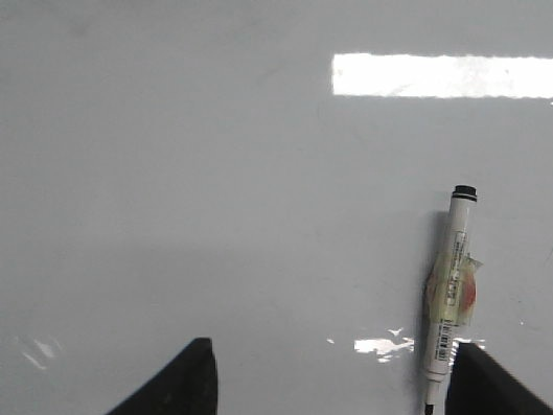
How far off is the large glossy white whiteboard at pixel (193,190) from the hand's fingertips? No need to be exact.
24 cm in a straight line.
